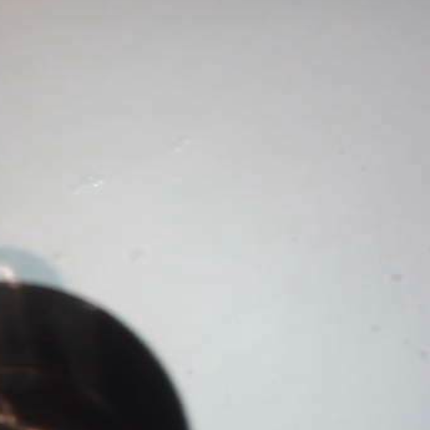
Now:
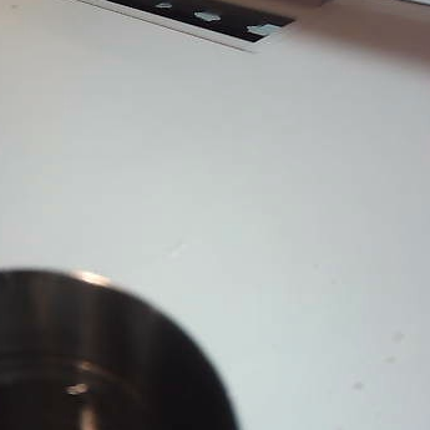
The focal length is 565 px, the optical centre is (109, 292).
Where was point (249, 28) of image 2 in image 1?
out of view
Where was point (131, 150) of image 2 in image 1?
[127, 47]
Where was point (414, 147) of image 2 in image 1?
out of view
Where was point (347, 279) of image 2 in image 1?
[379, 165]
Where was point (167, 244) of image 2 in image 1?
[168, 141]
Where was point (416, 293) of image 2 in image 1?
out of view
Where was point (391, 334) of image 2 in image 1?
out of view
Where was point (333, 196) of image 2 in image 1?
[360, 79]
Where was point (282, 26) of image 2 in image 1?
out of view
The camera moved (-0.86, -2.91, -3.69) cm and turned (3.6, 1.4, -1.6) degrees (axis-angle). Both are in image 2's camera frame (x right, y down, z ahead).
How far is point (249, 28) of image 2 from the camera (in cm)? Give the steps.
In image 1: out of view, so can't triangulate
Depth ~ 51.2 cm
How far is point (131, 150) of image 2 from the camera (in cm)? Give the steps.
In image 1: (127, 47)
Lens distortion: small
Without the rotation = (127, 47) rotated by (-3.6, -1.4, 1.6) degrees = (119, 89)
Shift in y = 89 - 150 = -61 px
Pixels from centre = 89 - 292 = -203 px
Depth = (focal length * move down - pixels from centre * move ahead) / shift = (565 * (-2.91) - (-203) * (-3.69)) / (-61) = (-1644.15 - 749.07) / (-61) = -2393.22 / (-61) = 39.2 cm
